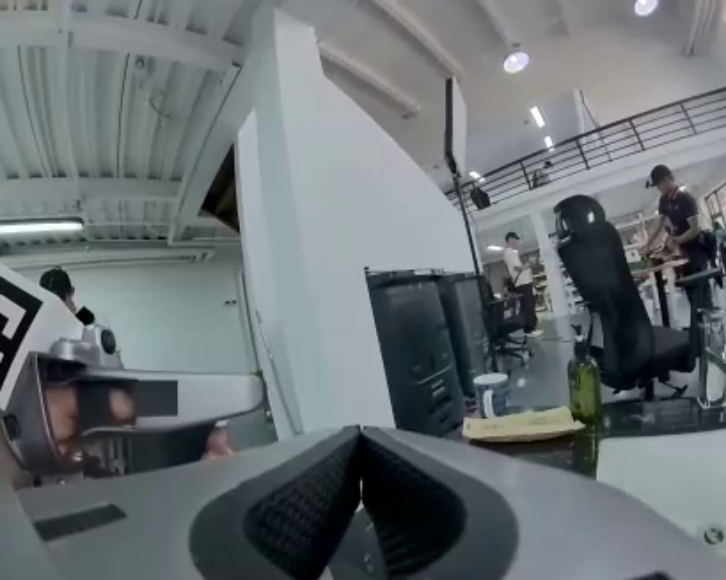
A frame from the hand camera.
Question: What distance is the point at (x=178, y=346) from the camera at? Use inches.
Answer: 135 inches

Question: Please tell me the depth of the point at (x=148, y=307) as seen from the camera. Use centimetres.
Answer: 329 centimetres

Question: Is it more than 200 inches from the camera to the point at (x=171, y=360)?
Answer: no

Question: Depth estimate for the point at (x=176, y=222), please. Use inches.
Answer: 108 inches

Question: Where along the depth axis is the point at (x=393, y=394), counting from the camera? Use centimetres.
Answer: 113 centimetres

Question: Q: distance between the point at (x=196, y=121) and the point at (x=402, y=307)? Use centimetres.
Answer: 215 centimetres

